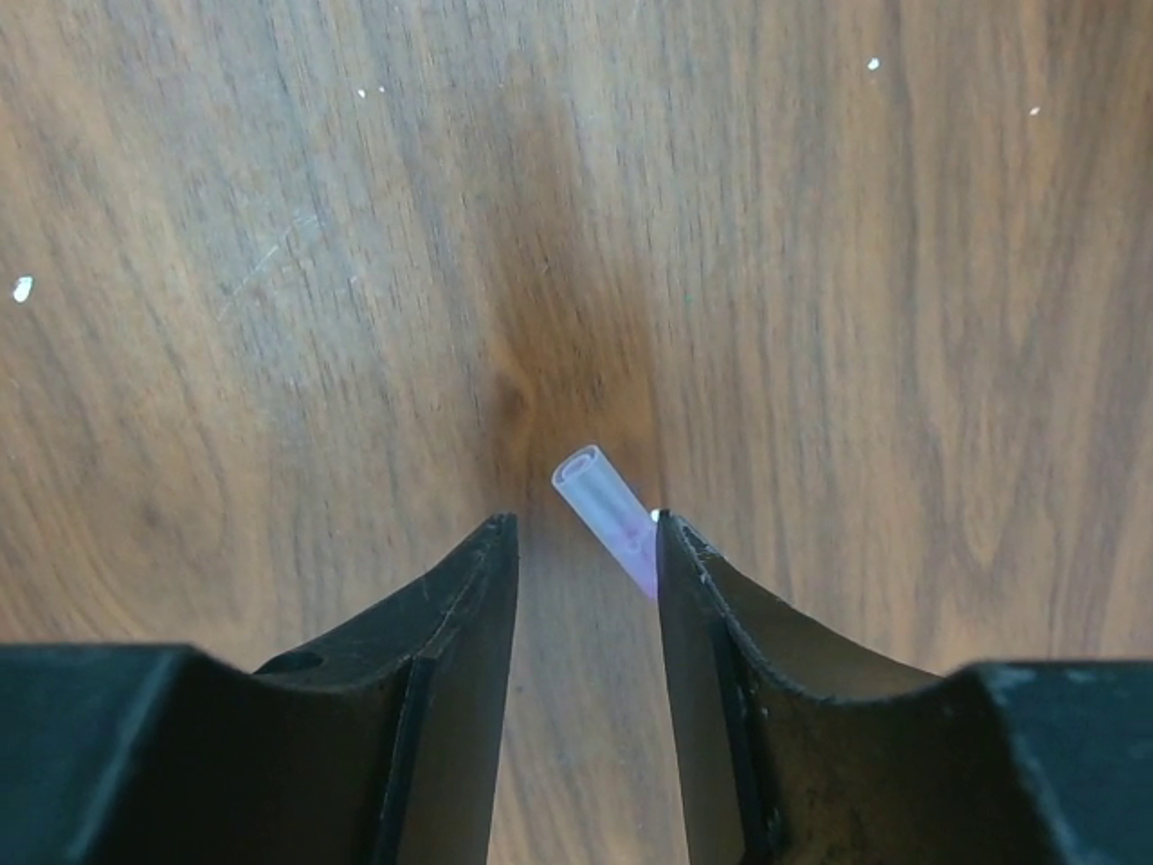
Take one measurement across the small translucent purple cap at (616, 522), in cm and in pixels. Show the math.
Real span ≈ 1.3 cm
Edges: (599, 538), (640, 503)
Span in pixels = √((640 - 599)² + (538 - 503)²) = 54 px
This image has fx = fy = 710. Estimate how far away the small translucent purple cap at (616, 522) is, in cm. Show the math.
Distance = focal length × real span / span in pixels = 710 × 1.3 / 54 = 17.1 cm
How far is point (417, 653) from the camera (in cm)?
7.8
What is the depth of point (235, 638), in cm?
16.9
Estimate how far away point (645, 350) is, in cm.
15.6
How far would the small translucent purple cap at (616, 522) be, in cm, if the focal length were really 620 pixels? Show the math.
Distance = focal length × real span / span in pixels = 620 × 1.3 / 54 = 14.9 cm
